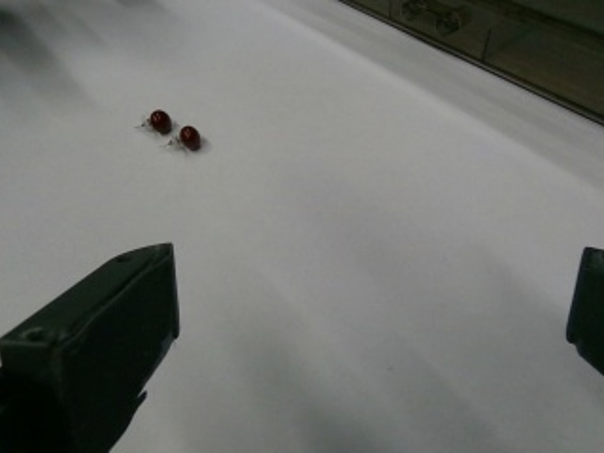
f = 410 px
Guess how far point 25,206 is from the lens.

7.8 in

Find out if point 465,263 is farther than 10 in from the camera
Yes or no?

no

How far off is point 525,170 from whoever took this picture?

6.9 in

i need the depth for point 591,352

3.0 in

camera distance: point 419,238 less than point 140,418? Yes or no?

no

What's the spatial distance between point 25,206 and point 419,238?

7.1 in

